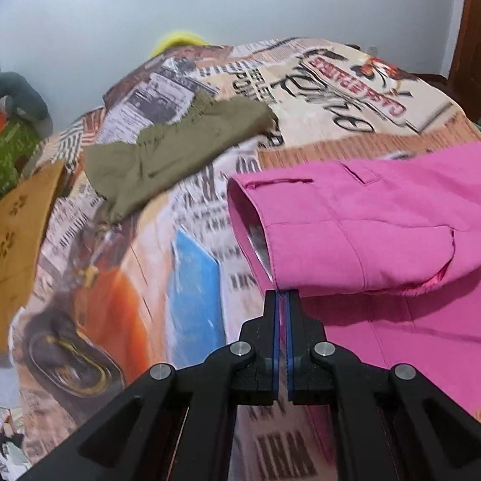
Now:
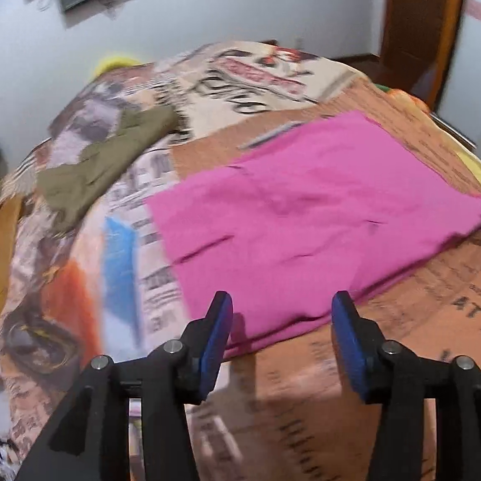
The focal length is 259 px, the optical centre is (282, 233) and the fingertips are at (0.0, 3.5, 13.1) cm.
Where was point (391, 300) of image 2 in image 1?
out of view
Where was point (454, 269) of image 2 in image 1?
out of view
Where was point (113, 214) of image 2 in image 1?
[183, 227]
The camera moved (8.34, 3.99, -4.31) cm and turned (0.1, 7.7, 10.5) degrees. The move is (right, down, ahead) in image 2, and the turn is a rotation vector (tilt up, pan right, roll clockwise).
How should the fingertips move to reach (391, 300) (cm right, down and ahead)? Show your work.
Same point in image 1: out of view, so can't triangulate
Depth ≈ 15.9 cm
Right of the camera ≈ 7.3 cm
Down from the camera ≈ 4.5 cm
Offset = (right, down, depth) − fingertips = (7.3, 4.5, 15.9) − (0.0, 3.5, 13.1) = (7.3, 1.0, 2.8) cm
Between the fingers? no
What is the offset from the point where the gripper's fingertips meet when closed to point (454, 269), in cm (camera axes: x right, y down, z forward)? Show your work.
Same point in image 1: out of view, so can't triangulate
Depth ≈ 17.3 cm
Right of the camera ≈ 13.8 cm
Down from the camera ≈ 2.9 cm
Offset = (right, down, depth) − fingertips = (13.8, 2.9, 17.3) − (0.0, 3.5, 13.1) = (13.8, -0.6, 4.2) cm
Between the fingers? no
